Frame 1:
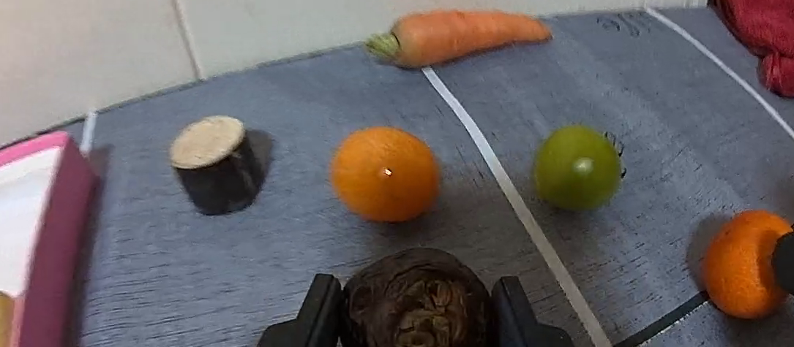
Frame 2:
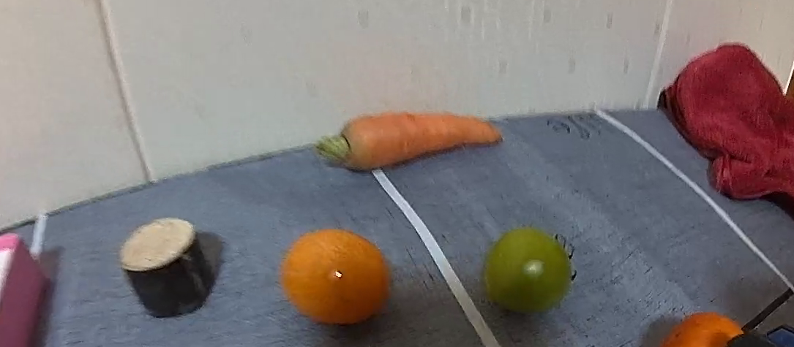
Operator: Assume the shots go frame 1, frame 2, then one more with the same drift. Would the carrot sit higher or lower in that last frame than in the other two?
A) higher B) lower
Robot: B
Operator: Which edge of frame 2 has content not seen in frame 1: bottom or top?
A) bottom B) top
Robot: B
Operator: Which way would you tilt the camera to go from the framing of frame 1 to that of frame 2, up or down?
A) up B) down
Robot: A
